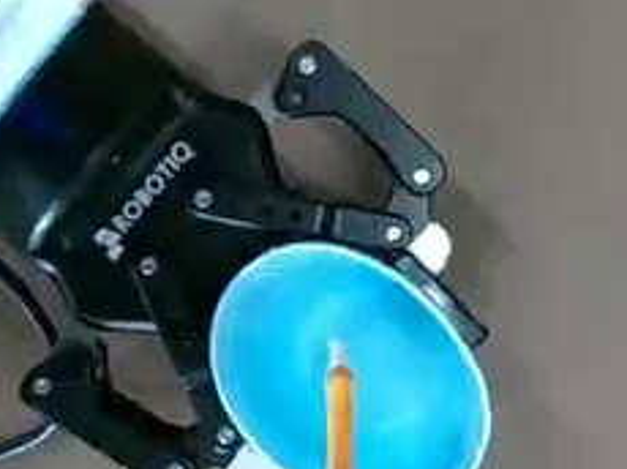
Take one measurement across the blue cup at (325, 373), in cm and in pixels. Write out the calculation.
Actual size ≈ 8.0 cm
Edge pixels: (210, 343), (489, 416)
Apparent size = sqrt((489 - 210)^2 + (416 - 343)^2) = 288 px
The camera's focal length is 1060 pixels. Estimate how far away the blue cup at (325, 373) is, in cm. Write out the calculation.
Distance from the camera = focal length * actual size / apparent size = 1060 * 8.0 / 288 = 29.4 cm
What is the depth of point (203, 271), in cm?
30.6
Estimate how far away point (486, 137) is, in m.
0.369
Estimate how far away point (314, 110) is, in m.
0.306
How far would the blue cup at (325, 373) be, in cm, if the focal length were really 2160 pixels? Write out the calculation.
Distance from the camera = focal length * actual size / apparent size = 2160 * 8.0 / 288 = 60.0 cm
